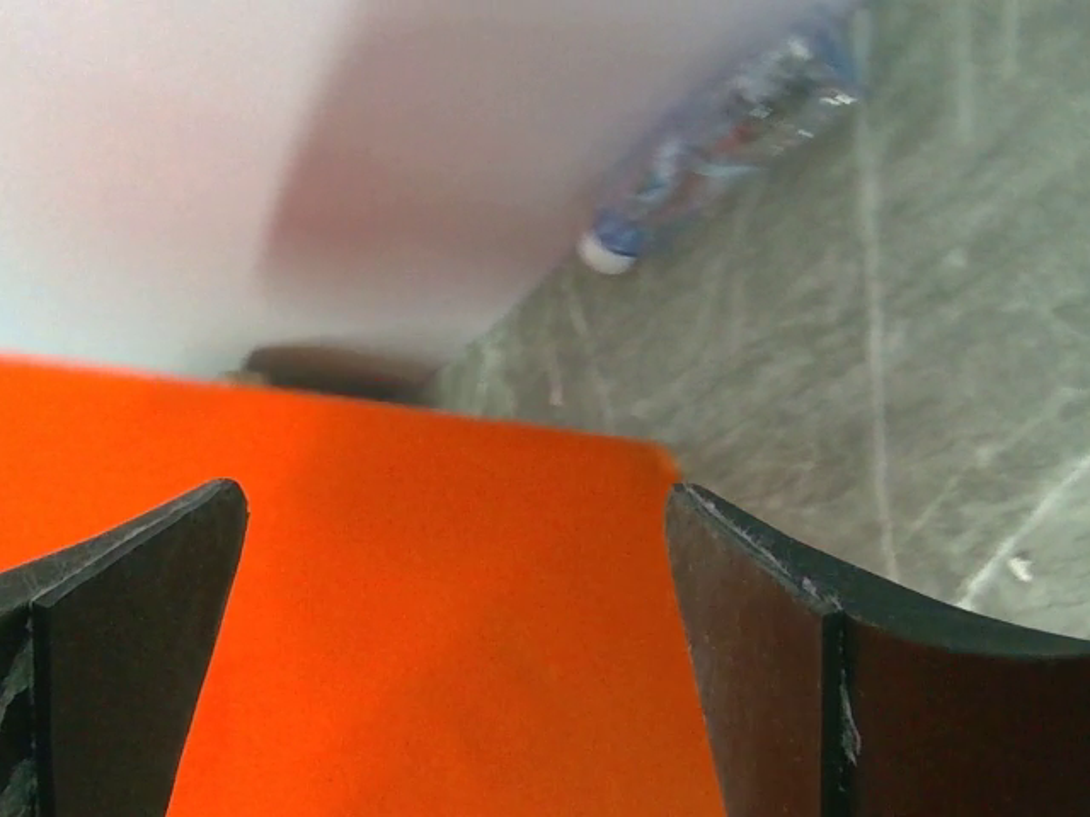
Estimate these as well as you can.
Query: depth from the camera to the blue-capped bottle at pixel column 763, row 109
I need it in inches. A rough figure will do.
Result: 13 in
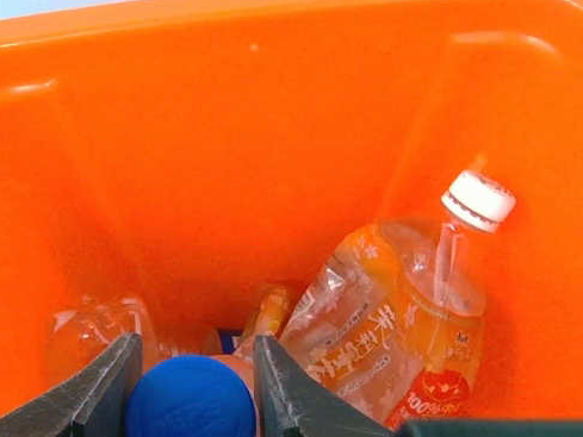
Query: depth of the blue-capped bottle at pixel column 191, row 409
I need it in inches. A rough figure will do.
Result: 5 in
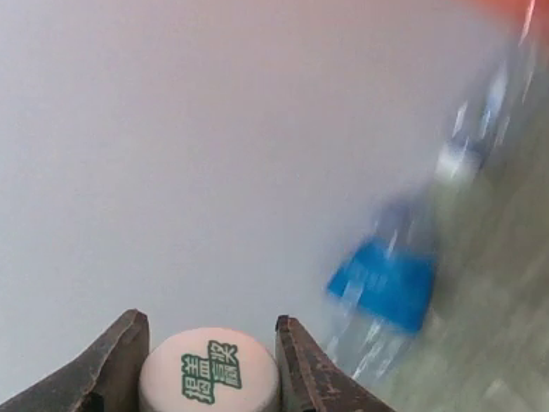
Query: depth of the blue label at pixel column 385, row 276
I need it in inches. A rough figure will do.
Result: 19 in
